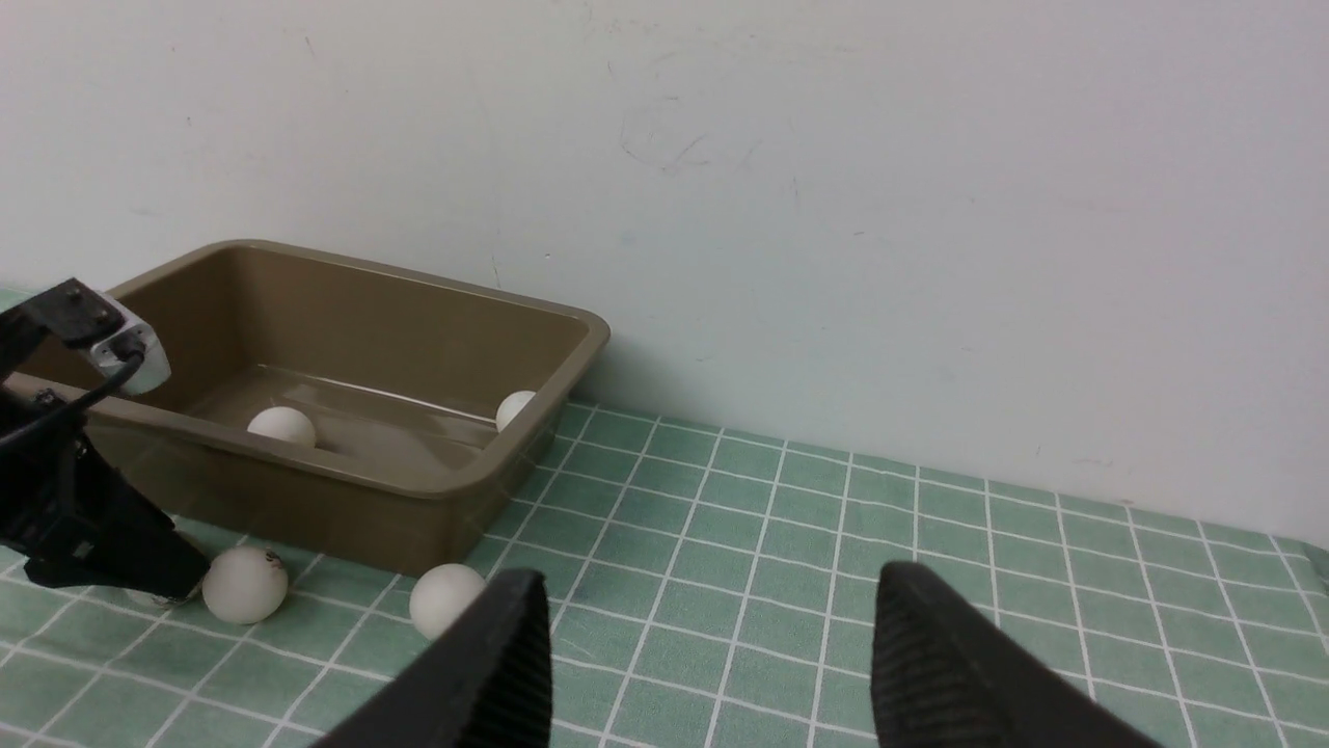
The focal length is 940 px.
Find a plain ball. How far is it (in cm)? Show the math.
Position in the image: (450, 585)
Endpoints: (413, 623), (468, 568)
Size in the image = sqrt((468 - 413)^2 + (623 - 568)^2) = 78 px
True size ≈ 3.8 cm
Depth = focal length * true size / size in the image = 940 * 3.8 / 78 = 45.8 cm
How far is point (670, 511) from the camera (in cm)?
61.0
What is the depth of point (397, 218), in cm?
68.2
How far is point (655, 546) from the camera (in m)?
0.58
